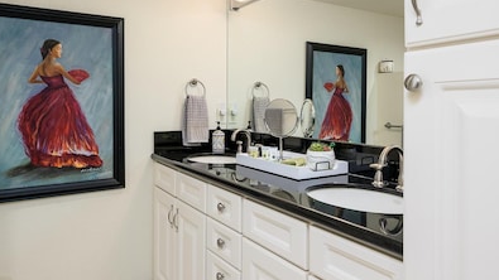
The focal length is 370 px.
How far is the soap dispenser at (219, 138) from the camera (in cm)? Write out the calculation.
Edges: (218, 121), (218, 154)
Real size ≈ 23.8 cm
Size in the image = 154 - 121 = 33 px
Distance = focal length * real size / size in the image = 370 * 23.8 / 33 = 266.8 cm
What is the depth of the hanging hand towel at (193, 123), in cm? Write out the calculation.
Edges: (194, 94), (194, 145)
Real size ≈ 35.3 cm
Size in the image = 145 - 94 = 51 px
Distance = focal length * real size / size in the image = 370 * 35.3 / 51 = 256.1 cm
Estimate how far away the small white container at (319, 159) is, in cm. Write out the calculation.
Edges: (306, 160), (335, 160)
Real size ≈ 13.6 cm
Size in the image = 335 - 306 = 29 px
Distance = focal length * real size / size in the image = 370 * 13.6 / 29 = 173.5 cm
